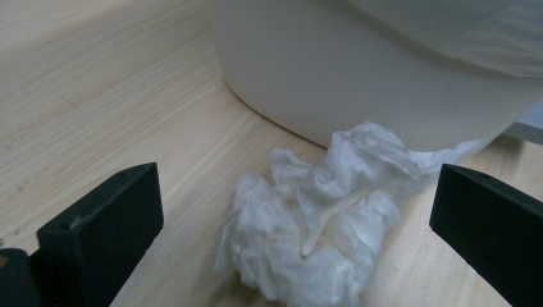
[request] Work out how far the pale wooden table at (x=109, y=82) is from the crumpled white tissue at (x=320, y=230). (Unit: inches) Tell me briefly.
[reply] Roughly 7.1in in a straight line.
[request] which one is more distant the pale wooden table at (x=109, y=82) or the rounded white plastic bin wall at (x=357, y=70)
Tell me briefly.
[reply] The pale wooden table is more distant.
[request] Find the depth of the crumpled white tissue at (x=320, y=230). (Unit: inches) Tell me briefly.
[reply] Approximately 4.1in.
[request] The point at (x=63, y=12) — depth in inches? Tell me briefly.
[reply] I'd estimate 9.8in.
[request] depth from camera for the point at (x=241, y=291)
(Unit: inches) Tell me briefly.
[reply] It's 4.8in away.
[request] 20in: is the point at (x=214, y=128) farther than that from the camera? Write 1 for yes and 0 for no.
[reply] 0
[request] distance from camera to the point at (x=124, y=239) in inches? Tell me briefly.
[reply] 2.6in.
